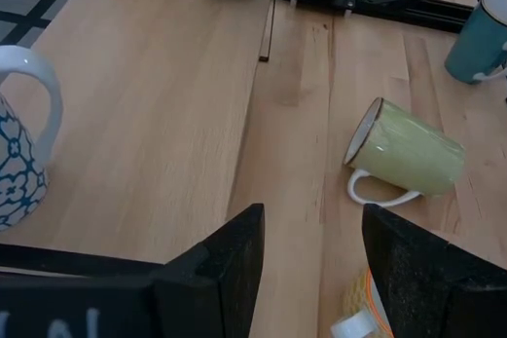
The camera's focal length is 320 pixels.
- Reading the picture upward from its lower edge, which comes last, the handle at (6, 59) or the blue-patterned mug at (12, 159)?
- the handle
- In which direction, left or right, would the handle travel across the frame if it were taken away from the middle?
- left
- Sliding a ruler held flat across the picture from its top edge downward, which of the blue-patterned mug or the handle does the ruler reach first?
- the handle
